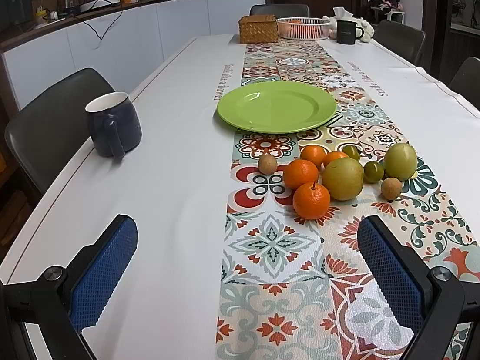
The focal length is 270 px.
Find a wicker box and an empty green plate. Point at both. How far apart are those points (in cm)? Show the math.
Wicker box: pixel (258, 29), depth ≈ 102.9 cm
Empty green plate: pixel (276, 107), depth ≈ 51.1 cm
Gap in the image plane ≈ 39.1 cm
Depth gap = 102.9 - 51.1 = 51.8 cm
Total distance = √(gap in the image plane² + depth gap²) = √(39.1² + 51.8²) = 64.9 cm
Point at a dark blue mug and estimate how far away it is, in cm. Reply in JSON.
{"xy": [113, 124], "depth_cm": 36.1}
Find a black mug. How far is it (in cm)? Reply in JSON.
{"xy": [347, 31], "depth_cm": 98.9}
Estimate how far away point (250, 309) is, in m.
0.197
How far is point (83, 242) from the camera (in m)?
0.259
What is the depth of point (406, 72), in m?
0.706
